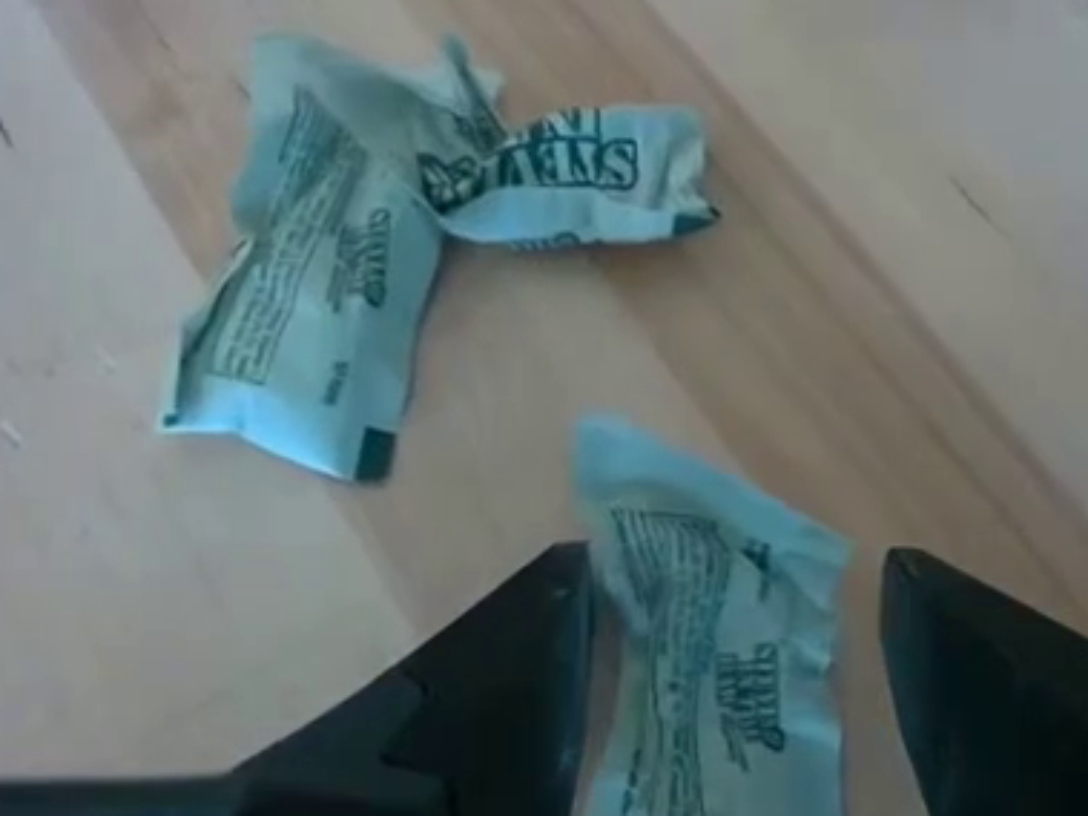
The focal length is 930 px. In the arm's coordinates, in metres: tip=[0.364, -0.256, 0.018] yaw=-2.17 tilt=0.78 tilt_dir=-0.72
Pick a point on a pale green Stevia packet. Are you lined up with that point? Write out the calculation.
Pale green Stevia packet: pixel (388, 168)
Going straight down, the gripper lands at: (740, 587)
Gap right in the picture ≈ -0.045 m
Gap up in the picture ≈ 0.052 m
Picture right, in the arm's axes = (cos(yaw), sin(yaw)) = (cos(-2.17), sin(-2.17)) = (-0.564, -0.826)
Picture up, in the arm's axes = (-sin(yaw), cos(yaw)) = (0.826, -0.564)
Move = gap right · picture right + gap up · picture up = -0.045 · (-0.564, -0.826) + 0.052 · (0.826, -0.564) = (0.068, 0.008) m
Target = tip + move = (0.364, -0.256) + (0.068, 0.008) = (0.432, -0.248) m
Distance to move = √(0.068² + 0.008²) = 0.068 m
Lined up (within 0.02 m)? 0.068 ≥ 0.02, so no
